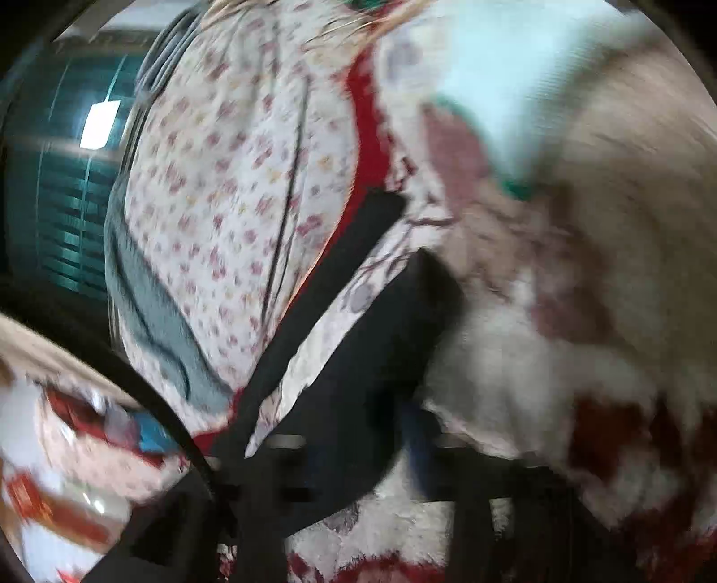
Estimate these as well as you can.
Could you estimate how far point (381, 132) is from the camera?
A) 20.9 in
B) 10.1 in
B
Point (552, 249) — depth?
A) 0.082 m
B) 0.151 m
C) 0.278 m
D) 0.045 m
A
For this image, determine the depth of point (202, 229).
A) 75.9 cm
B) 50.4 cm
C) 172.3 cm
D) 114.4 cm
B
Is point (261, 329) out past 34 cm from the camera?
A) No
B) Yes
B
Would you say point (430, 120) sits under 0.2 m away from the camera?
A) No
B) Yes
B
